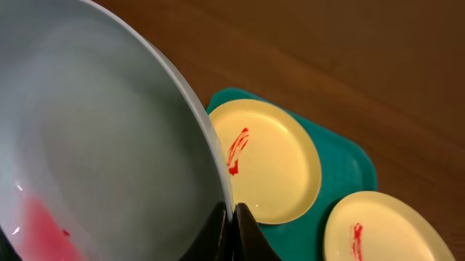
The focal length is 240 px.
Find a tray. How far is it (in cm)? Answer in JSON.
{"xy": [294, 238], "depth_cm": 30.9}
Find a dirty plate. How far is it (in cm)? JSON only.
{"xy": [269, 149], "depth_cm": 36.7}
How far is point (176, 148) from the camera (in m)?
0.122
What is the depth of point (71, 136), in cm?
14.2
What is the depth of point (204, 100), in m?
0.378
